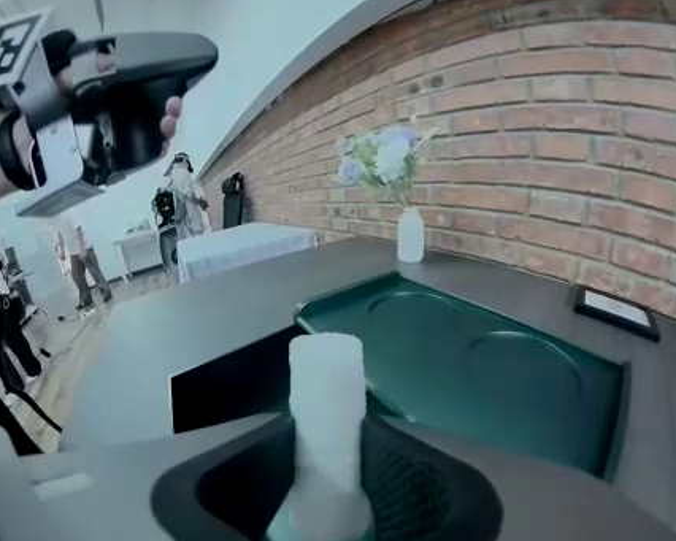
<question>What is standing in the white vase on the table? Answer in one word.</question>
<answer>Flowers</answer>
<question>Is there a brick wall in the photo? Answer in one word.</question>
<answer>Yes</answer>
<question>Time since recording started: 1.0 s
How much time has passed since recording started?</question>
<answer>1.0 s has passed since recording started.</answer>
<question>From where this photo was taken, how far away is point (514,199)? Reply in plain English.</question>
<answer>Around 17.1 in.</answer>
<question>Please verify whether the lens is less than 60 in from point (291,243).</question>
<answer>yes</answer>
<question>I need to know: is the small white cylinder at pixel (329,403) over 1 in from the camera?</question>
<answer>yes</answer>
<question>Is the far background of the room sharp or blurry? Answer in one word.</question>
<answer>Blurry</answer>
